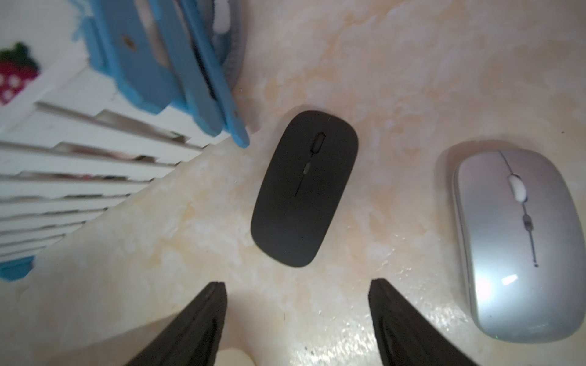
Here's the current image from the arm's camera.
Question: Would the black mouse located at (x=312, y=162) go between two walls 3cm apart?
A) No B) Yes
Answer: A)

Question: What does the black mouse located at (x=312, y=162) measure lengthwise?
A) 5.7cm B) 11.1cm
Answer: B)

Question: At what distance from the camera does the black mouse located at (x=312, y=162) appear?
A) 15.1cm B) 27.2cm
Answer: A)

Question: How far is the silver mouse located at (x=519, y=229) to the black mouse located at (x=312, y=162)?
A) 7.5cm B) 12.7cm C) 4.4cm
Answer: B)

